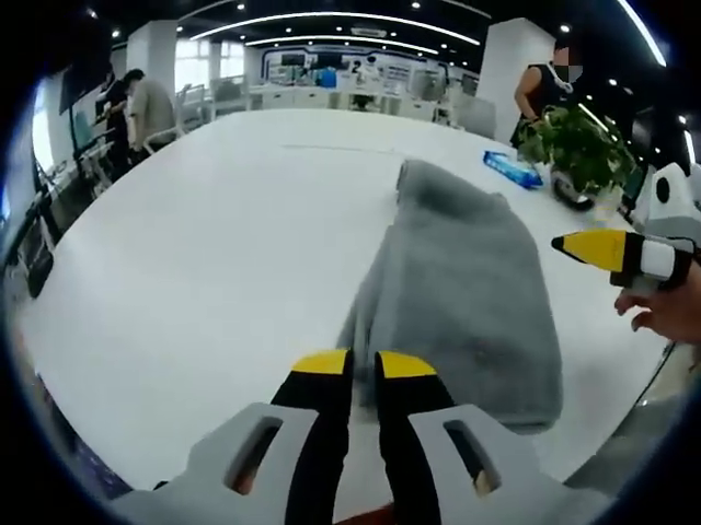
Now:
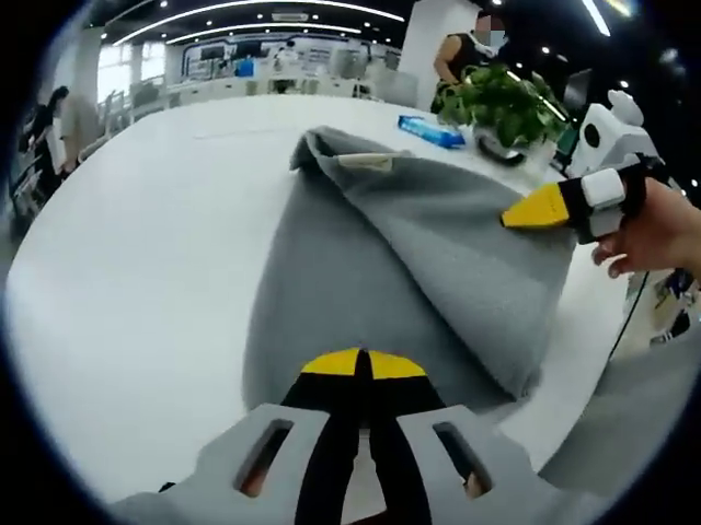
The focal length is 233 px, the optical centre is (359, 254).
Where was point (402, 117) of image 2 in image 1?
[487, 153]
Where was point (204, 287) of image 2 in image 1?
[328, 292]
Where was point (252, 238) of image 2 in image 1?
[371, 257]
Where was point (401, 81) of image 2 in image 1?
[479, 107]
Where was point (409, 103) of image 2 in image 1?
[487, 132]
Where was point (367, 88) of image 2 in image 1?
[446, 111]
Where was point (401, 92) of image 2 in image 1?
[479, 119]
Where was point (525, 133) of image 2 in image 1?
[595, 179]
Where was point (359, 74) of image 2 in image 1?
[439, 97]
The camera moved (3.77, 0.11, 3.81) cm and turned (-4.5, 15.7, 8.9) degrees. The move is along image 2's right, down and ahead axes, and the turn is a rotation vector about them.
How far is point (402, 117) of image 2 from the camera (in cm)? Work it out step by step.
Match in image 1: (487, 153)
Lens distortion: too large to triangulate
Estimated depth ≈ 53.1 cm
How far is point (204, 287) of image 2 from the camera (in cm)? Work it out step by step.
Match in image 1: (328, 292)
Lens distortion: too large to triangulate
Estimated depth ≈ 13.2 cm
